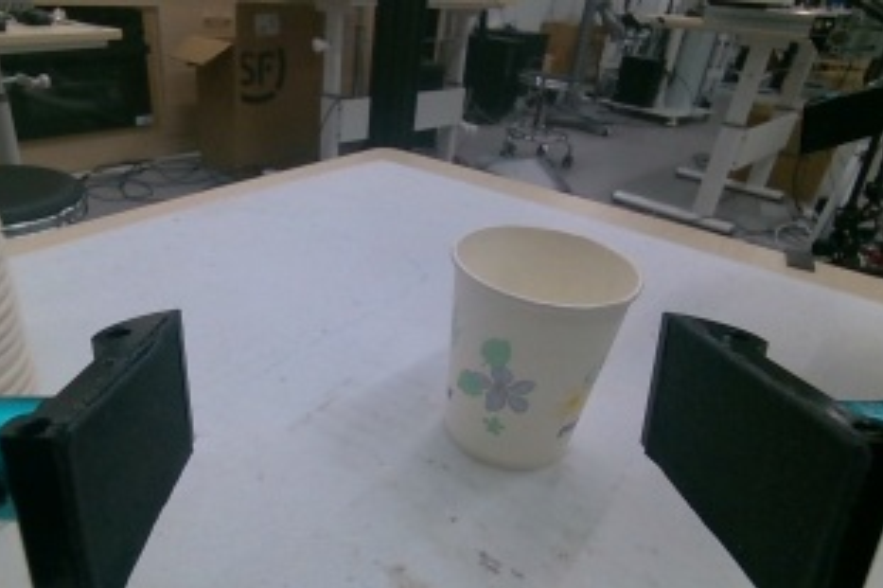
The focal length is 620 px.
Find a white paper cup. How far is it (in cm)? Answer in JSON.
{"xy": [546, 285], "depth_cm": 25.9}
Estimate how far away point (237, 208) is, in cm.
48.6
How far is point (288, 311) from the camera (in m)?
0.351
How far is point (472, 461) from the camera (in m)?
0.251
